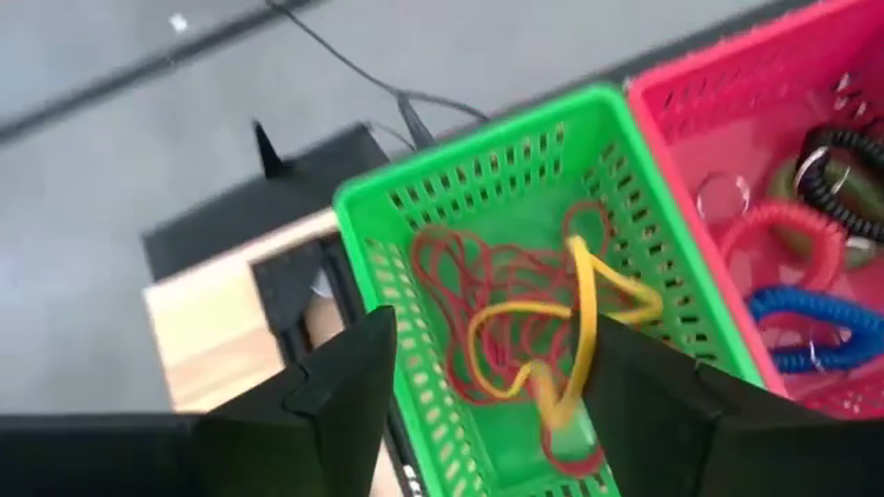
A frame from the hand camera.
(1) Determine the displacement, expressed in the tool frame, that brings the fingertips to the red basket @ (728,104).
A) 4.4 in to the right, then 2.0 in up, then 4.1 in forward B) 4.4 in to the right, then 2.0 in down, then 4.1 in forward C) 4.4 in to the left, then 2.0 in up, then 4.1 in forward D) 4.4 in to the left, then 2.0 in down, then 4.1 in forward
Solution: A) 4.4 in to the right, then 2.0 in up, then 4.1 in forward
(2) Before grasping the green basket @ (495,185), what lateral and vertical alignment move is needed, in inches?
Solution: 0.5 in to the right, then 0.6 in up
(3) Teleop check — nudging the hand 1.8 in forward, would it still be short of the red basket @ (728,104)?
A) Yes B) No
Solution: A) Yes
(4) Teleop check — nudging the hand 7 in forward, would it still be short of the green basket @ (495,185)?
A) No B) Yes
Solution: A) No
